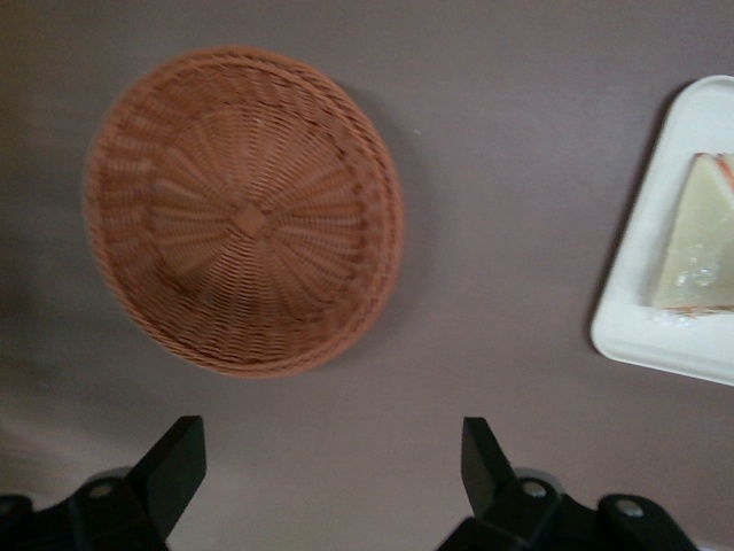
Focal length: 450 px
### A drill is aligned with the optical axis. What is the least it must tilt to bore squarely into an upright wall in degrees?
75

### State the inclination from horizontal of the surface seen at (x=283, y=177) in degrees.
2

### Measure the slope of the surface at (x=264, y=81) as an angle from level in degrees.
59

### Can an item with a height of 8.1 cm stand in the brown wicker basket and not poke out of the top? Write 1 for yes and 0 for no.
0

